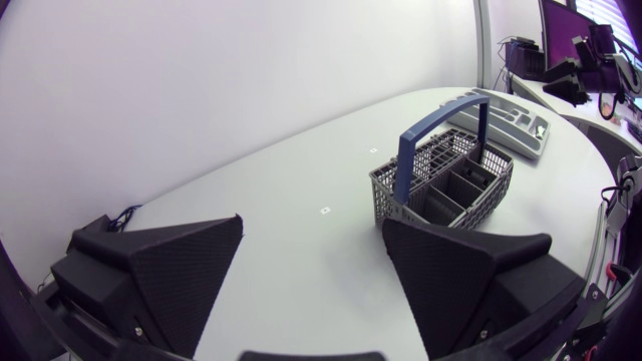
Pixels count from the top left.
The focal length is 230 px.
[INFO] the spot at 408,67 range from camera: 0.88 m
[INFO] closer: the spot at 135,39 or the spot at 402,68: the spot at 135,39
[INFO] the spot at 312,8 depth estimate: 0.61 m
